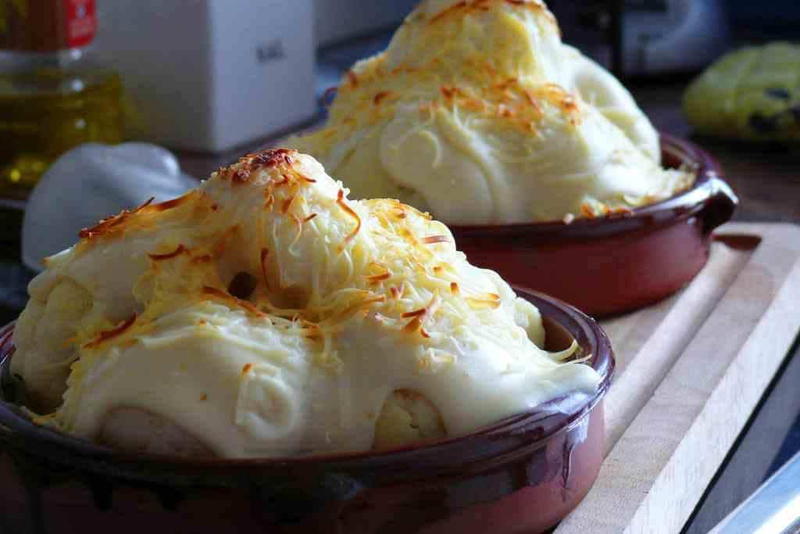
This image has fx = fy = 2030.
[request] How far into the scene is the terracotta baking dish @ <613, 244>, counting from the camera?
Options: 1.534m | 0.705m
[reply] 0.705m
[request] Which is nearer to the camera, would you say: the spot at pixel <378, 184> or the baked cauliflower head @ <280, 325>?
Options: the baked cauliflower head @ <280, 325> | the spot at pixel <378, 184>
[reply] the baked cauliflower head @ <280, 325>
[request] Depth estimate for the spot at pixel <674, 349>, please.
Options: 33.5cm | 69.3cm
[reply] 69.3cm
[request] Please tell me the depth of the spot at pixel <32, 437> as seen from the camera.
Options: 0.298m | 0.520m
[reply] 0.520m
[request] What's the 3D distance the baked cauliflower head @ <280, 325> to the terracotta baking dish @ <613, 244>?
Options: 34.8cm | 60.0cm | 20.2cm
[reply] 20.2cm
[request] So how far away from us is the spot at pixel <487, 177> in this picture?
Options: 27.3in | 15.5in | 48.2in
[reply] 27.3in
